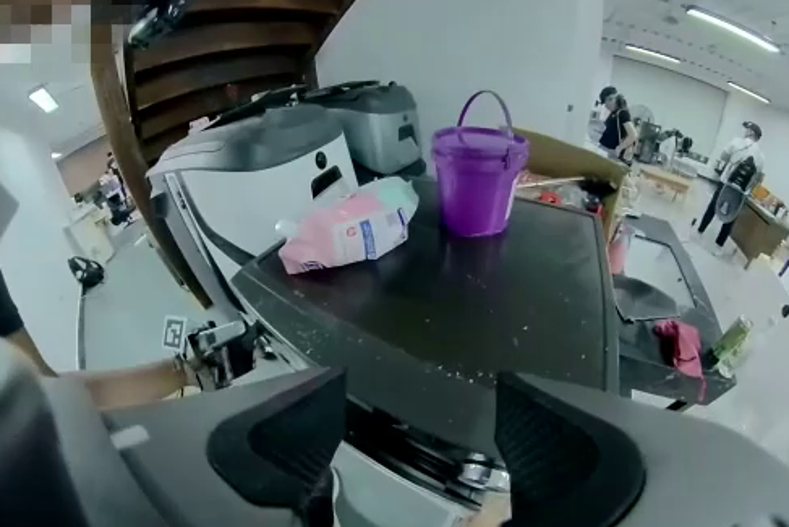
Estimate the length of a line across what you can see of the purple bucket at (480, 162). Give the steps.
Real span ≈ 14.3 cm
Opposite edges: (436, 163), (525, 163)
Span in the image = 525 - 436 = 89 px
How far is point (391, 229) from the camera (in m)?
0.41
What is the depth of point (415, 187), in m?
0.62
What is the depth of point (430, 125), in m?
1.43
